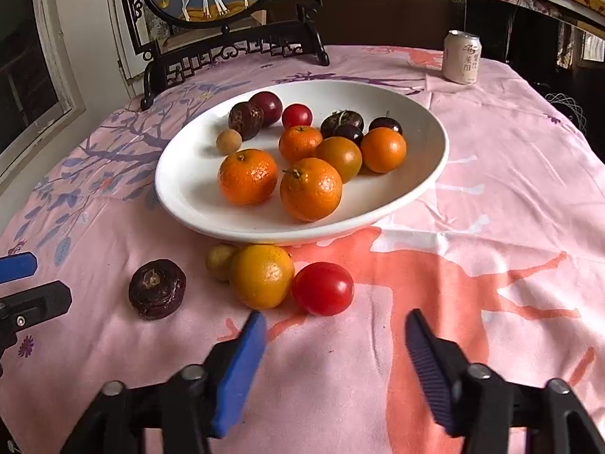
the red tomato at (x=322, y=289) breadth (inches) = 1.3
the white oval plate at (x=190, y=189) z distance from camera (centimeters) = 22.4
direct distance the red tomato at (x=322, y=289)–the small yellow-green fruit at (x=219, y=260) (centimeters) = 6.6
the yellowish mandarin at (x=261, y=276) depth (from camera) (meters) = 0.146
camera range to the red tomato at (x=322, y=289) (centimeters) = 14.6
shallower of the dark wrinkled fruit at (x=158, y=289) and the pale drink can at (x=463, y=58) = dark wrinkled fruit
